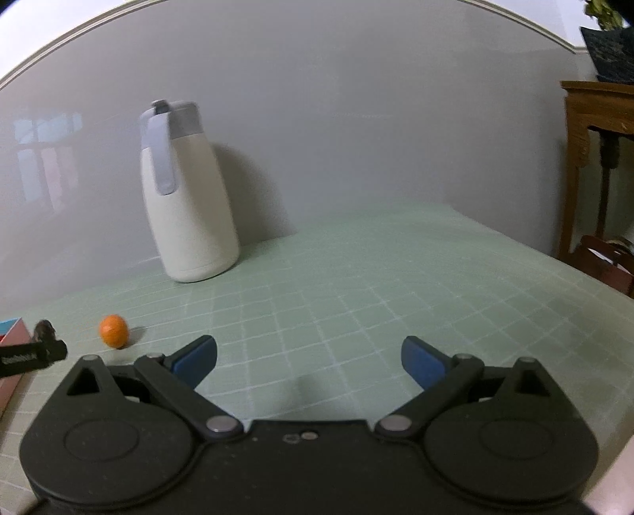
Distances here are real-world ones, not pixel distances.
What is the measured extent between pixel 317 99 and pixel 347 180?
16.7cm

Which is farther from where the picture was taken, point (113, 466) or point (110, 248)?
point (110, 248)

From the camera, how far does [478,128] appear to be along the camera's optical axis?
545 millimetres

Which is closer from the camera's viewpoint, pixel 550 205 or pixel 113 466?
pixel 113 466

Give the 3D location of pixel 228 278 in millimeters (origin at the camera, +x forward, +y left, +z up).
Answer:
(415, 119, -12)

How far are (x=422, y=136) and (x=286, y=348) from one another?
509 mm

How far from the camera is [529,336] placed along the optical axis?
0.205m

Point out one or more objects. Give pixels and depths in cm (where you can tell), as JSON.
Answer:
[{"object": "wooden side table", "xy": [576, 142]}, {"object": "cloth", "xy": [397, 284], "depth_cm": 33.2}]

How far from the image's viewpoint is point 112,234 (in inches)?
18.71

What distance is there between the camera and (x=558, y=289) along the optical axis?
250 mm

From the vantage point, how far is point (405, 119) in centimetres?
51.1

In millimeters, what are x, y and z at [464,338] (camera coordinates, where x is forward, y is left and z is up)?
(227, -134, -59)

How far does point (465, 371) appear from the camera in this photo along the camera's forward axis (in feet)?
0.254

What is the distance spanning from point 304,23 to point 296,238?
1.370 feet

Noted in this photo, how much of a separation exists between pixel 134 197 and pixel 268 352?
0.410 metres

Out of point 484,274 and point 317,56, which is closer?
point 484,274

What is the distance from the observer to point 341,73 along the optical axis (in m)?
0.454

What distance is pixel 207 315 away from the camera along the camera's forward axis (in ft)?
1.090
